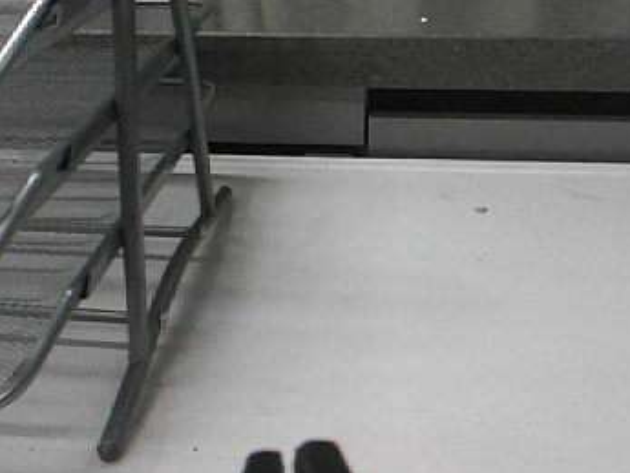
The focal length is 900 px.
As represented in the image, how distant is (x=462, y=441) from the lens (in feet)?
1.30

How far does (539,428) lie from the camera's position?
40.4 cm

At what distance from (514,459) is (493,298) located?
0.14 meters

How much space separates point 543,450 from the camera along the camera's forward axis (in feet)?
1.28

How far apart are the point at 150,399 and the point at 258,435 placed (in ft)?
0.19

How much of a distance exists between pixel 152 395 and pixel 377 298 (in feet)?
0.47

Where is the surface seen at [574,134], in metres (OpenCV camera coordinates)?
(0.191, -0.075, 0.675)

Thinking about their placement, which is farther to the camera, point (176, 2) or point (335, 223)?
point (335, 223)

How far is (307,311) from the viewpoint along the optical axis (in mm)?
496

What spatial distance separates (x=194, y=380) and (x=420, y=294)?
145mm

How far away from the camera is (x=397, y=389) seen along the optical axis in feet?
1.41

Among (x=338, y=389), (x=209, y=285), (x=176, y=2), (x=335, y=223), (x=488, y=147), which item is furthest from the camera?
(x=488, y=147)

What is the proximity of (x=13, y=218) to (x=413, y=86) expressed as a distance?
0.40 m

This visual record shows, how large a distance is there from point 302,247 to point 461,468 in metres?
0.22

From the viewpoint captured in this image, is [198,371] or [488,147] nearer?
[198,371]

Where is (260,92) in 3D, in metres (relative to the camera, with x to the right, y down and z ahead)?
(-0.041, -0.109, 0.681)

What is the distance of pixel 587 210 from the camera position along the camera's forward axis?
603 mm

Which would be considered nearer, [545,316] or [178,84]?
[545,316]

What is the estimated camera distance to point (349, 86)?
0.67 metres

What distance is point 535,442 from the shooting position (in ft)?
1.30

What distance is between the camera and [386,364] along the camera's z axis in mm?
450

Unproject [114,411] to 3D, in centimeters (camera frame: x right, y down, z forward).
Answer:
(-9.0, 7.9, 39.8)

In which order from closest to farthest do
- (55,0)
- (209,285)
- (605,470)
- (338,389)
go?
1. (55,0)
2. (605,470)
3. (338,389)
4. (209,285)
